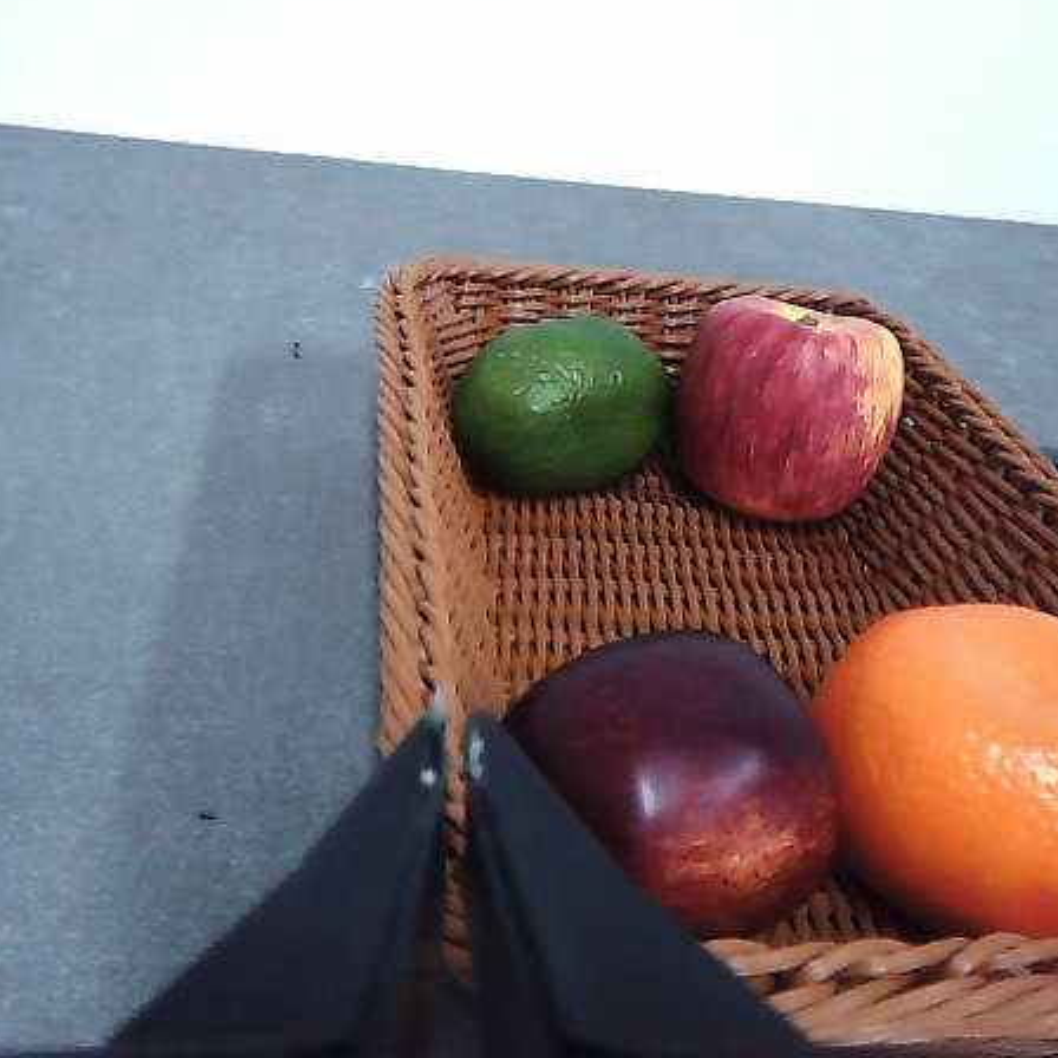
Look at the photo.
[request] After a left-right mirror of this image, would the red apple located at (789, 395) sit in the right or left half?
[reply] Left.
[request] If the picture stays fixed, which way must the frame move to put the red apple in the centre, right or left?
[reply] Right.
